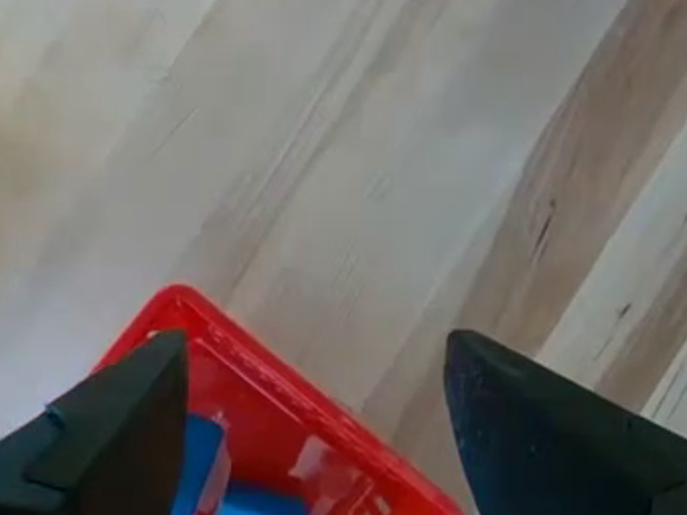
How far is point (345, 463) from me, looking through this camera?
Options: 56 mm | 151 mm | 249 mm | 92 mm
249 mm

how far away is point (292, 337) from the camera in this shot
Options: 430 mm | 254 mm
254 mm

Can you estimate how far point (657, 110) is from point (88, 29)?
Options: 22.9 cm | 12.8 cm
22.9 cm

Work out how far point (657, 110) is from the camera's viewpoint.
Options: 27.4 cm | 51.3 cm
27.4 cm

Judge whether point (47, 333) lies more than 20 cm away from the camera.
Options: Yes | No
Yes

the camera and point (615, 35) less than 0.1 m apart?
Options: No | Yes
No

